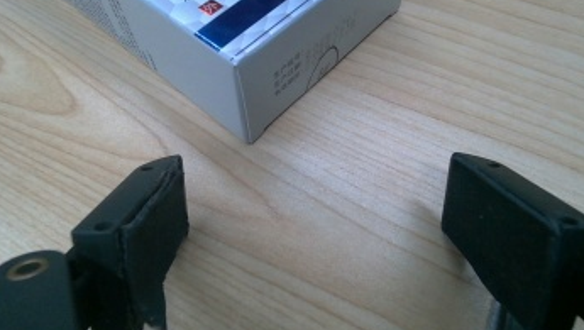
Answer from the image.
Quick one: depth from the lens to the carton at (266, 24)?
92 millimeters
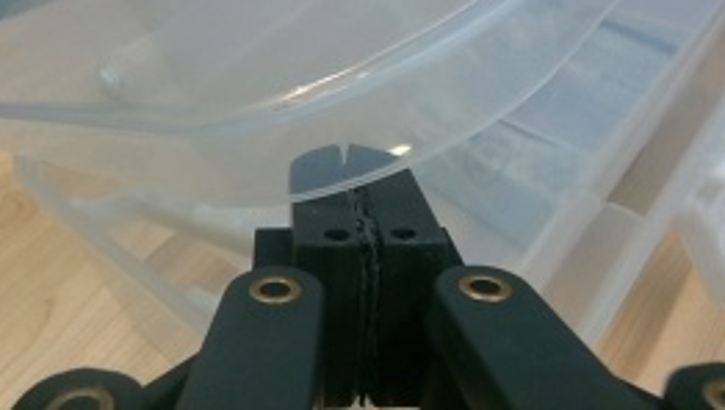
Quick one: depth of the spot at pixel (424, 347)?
90 millimeters
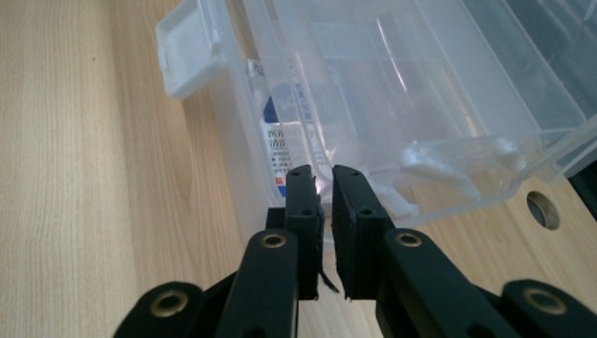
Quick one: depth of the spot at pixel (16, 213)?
191 millimeters
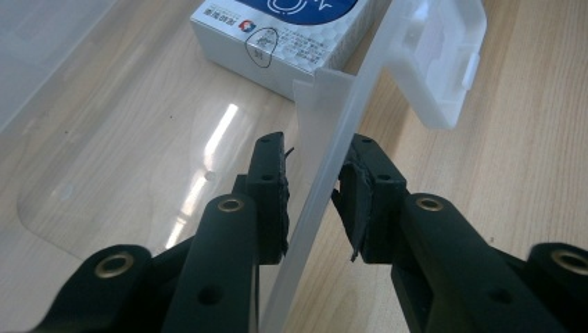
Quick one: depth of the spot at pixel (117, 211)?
176 millimeters
